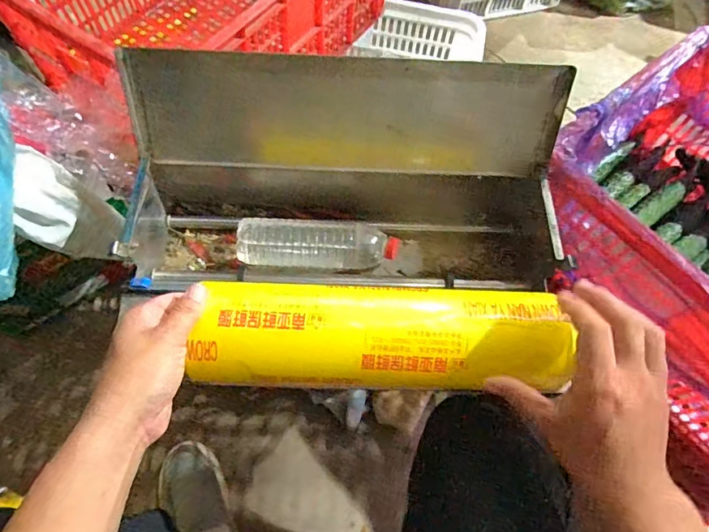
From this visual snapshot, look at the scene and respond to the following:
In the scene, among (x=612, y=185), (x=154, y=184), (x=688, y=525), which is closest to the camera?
(x=688, y=525)

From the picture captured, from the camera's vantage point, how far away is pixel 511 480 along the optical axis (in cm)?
42.2

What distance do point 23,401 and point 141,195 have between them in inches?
22.76

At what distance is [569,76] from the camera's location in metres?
0.52

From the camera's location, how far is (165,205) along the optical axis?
63.1 cm

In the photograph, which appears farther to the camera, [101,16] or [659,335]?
[101,16]

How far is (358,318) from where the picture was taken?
41.8cm

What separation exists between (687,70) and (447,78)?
452 millimetres

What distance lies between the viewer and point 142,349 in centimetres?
35.5

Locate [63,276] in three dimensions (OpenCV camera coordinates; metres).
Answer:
(-0.527, 0.018, 0.833)

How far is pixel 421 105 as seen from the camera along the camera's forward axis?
540 millimetres

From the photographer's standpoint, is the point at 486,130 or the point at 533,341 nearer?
the point at 533,341

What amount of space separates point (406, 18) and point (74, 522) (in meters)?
1.08

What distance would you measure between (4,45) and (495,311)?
2.856 ft

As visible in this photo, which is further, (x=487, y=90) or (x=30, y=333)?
(x=30, y=333)

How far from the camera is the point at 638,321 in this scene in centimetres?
35.8

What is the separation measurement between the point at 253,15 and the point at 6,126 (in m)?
0.35

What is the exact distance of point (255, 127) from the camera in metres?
0.63

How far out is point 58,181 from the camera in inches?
23.35

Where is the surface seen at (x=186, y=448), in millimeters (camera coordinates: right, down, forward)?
(-293, 320, 806)

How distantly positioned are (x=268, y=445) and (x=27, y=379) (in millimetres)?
468

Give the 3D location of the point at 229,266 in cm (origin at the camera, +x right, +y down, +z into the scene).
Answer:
(-17.4, 0.1, 63.8)

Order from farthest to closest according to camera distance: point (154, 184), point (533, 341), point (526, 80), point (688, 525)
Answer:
1. point (154, 184)
2. point (526, 80)
3. point (533, 341)
4. point (688, 525)
